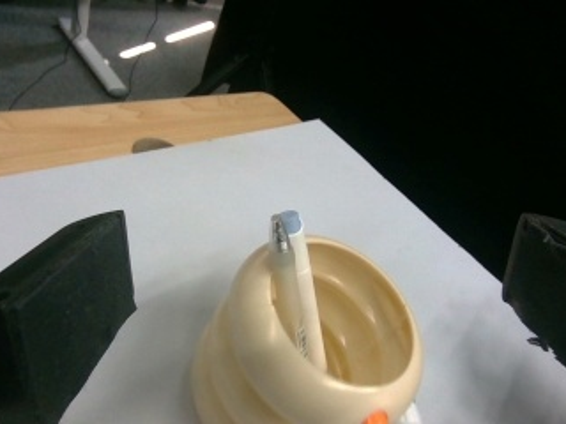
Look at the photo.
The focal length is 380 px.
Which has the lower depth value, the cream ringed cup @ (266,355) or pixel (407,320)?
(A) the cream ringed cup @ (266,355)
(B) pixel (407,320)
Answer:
(A) the cream ringed cup @ (266,355)
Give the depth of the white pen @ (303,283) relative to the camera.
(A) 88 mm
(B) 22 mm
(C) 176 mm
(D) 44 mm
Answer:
(C) 176 mm
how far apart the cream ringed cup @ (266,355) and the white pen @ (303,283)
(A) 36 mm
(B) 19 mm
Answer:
(A) 36 mm
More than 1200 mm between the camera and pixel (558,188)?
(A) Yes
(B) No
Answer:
(B) No
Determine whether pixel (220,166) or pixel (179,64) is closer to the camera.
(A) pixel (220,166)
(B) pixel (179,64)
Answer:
(A) pixel (220,166)
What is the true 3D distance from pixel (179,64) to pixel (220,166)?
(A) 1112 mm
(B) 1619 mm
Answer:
(B) 1619 mm
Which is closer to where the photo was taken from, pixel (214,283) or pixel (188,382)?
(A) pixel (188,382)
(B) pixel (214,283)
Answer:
(A) pixel (188,382)
